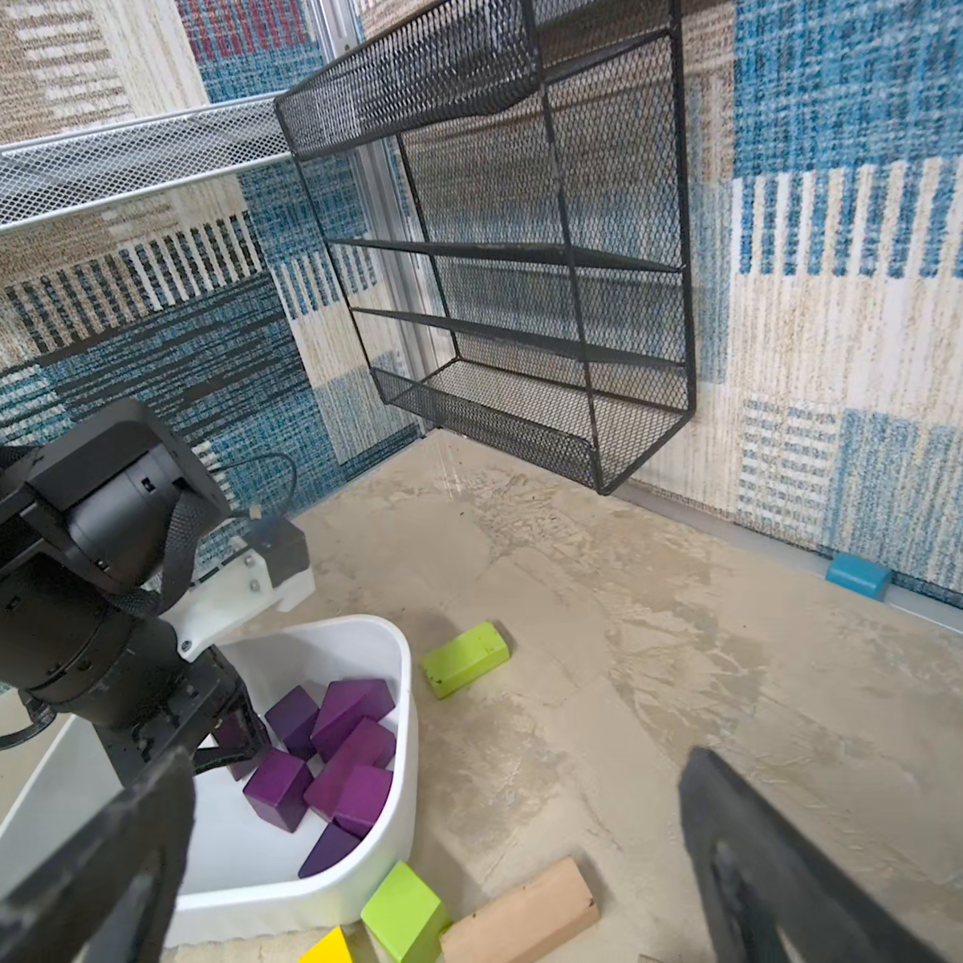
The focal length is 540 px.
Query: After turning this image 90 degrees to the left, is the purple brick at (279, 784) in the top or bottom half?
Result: bottom
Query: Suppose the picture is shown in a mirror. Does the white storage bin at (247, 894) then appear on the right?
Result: yes
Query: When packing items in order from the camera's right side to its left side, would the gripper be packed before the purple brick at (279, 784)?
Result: yes
